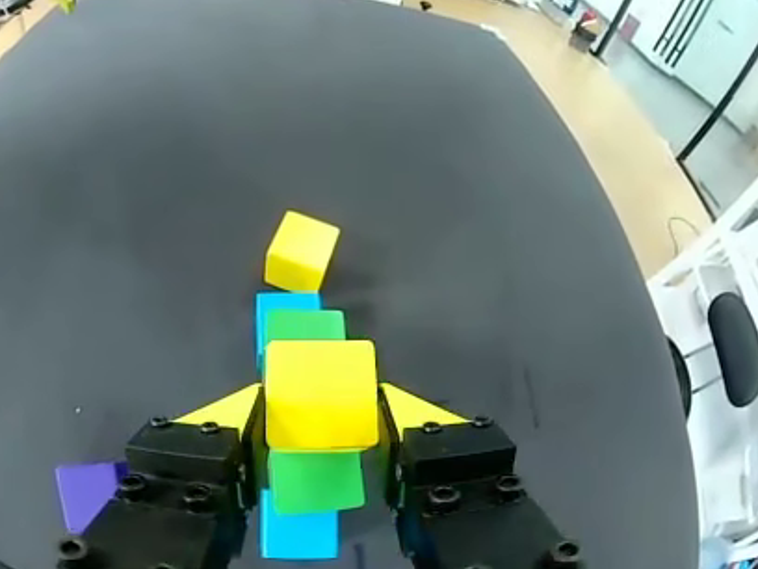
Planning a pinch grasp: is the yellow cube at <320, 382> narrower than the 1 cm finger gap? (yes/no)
no
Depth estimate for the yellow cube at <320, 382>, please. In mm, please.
about 100 mm
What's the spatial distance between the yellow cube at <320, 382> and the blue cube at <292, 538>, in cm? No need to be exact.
about 8 cm
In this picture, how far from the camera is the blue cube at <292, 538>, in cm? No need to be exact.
about 12 cm
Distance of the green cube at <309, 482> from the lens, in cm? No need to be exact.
about 11 cm
